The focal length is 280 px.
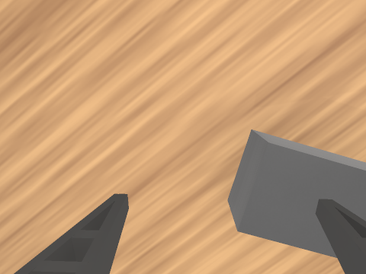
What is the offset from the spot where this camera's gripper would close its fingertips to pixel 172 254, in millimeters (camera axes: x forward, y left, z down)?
(70, 20, 47)

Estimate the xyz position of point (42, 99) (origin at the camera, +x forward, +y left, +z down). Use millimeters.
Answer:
(150, 74, -20)

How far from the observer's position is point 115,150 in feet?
0.506

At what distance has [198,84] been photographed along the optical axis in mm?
146

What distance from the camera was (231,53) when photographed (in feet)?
0.469

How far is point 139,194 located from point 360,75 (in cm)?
13.5

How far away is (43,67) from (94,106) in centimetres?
3.2

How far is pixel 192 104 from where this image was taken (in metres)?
0.148

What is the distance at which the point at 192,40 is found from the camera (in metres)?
0.142

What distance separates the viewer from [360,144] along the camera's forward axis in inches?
5.91

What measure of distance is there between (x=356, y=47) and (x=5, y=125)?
18.8 cm

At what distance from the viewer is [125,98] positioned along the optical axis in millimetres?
149

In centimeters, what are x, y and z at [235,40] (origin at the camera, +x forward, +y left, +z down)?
(14.2, -2.7, -4.9)

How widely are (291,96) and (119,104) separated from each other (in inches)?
3.58

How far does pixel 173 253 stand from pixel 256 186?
0.075m

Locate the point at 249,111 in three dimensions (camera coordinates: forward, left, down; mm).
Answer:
(148, -35, -14)

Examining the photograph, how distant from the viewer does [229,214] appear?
6.29 inches

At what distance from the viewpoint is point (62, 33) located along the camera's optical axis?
0.143 meters

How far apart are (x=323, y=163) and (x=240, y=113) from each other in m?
0.049
